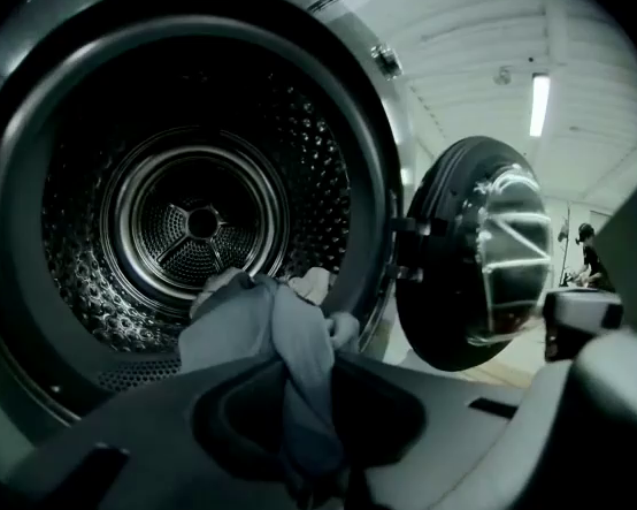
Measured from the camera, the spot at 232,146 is 46.3 centimeters away.
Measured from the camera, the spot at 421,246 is 22.5 centimeters away.
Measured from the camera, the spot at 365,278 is 24.9 centimeters away.
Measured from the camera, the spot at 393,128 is 20.2 centimeters away.
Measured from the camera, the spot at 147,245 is 36.8 centimeters away.
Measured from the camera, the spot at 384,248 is 24.9 centimeters away.
